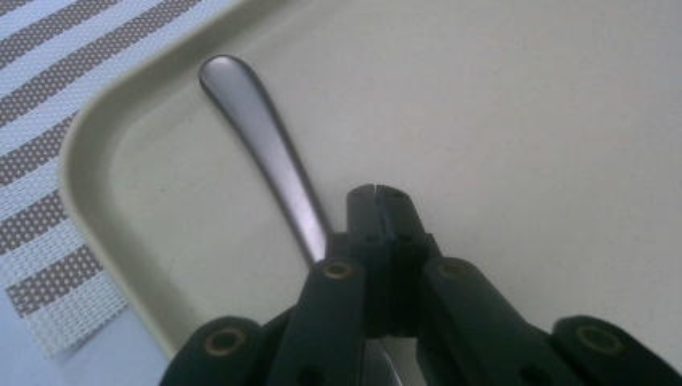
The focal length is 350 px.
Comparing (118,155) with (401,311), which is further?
(118,155)

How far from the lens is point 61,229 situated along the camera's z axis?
11.5cm

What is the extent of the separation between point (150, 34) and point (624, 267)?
193 mm

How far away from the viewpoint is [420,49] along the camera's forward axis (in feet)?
0.445

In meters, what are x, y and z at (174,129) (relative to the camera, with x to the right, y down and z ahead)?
(-0.059, -0.023, 0.123)

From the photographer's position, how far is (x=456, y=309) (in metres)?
0.060

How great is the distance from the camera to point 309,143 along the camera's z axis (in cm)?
12.4

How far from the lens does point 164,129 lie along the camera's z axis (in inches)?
4.85

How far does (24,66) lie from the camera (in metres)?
0.132

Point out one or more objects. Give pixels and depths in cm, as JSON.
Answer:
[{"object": "metal handle", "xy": [266, 151], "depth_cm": 11.9}]

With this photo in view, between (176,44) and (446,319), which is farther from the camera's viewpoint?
(176,44)

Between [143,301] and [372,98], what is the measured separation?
0.099 m

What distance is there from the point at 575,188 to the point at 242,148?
0.118 metres

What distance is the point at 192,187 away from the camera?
4.64 inches

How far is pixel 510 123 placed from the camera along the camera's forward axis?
0.128 m

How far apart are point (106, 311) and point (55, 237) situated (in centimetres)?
3.1

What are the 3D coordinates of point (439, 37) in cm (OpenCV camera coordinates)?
(3.9, -6.1, 13.7)
